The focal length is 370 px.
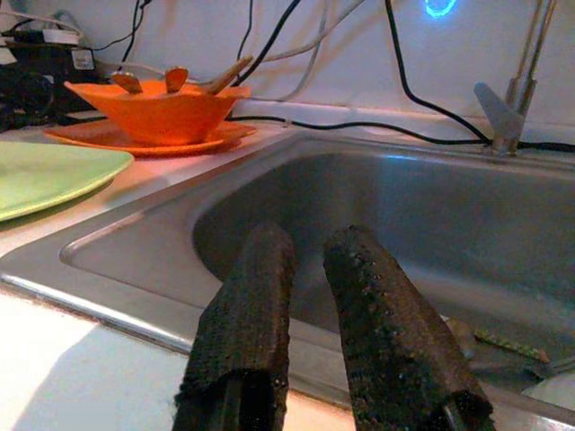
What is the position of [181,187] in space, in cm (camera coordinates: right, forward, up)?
(-8.4, 29.1, 2.1)

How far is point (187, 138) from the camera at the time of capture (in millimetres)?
412

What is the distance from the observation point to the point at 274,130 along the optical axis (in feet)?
1.767

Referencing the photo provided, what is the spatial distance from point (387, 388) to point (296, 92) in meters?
0.553

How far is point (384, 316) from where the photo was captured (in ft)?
0.217

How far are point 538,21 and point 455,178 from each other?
0.611 feet

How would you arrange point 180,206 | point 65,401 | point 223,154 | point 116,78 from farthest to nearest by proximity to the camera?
point 223,154, point 116,78, point 180,206, point 65,401

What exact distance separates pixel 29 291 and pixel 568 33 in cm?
57.8

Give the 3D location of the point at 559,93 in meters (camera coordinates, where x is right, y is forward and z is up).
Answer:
(0.345, 0.454, 0.151)

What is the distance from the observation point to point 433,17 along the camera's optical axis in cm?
46.3

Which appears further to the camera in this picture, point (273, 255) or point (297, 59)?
point (297, 59)

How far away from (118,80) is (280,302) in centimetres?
32.7

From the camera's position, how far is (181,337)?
132mm

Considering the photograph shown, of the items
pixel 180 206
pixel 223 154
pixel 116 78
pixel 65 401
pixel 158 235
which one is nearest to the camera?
pixel 65 401

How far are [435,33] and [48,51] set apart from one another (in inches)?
24.00

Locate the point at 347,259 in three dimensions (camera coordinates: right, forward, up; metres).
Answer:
(0.014, 0.086, -0.011)

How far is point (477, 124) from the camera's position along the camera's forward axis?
1.565ft

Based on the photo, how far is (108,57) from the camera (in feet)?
2.196

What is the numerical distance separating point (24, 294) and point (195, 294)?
0.074 meters

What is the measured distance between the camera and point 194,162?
14.58 inches

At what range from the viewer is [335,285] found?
9.0cm

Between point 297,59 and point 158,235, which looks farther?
point 297,59

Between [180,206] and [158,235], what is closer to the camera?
[158,235]
